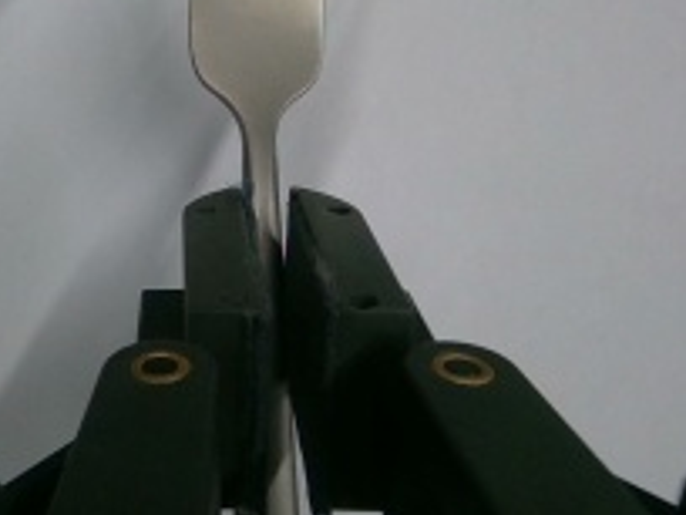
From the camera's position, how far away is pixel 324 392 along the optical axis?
79mm

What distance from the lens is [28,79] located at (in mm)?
138

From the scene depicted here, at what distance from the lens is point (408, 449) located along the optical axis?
0.072 meters

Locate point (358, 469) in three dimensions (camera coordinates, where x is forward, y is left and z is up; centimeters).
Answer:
(7.9, -0.1, -2.2)

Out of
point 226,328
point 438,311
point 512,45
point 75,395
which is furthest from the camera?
point 512,45

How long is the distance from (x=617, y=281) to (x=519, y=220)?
22 mm

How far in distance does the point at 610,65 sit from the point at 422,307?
0.275ft

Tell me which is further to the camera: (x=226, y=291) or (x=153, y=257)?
(x=153, y=257)

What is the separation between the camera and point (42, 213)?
0.128 m

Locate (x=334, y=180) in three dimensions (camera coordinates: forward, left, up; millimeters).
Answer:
(150, 2, 16)

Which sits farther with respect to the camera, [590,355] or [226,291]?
[590,355]

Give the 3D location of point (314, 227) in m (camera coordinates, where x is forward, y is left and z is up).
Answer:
(0.095, 0.004, 0.004)

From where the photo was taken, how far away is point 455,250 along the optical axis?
152mm

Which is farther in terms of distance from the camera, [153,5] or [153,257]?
[153,5]

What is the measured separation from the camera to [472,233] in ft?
0.506

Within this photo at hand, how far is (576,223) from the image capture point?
16.3 centimetres

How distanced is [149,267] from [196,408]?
0.071 m

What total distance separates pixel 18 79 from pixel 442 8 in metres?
0.100

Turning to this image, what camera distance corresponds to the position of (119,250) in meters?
0.130

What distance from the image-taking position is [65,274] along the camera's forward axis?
125 millimetres

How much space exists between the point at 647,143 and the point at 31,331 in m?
0.139

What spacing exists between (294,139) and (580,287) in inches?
2.51

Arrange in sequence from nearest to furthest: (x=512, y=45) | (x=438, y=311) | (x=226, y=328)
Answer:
(x=226, y=328)
(x=438, y=311)
(x=512, y=45)
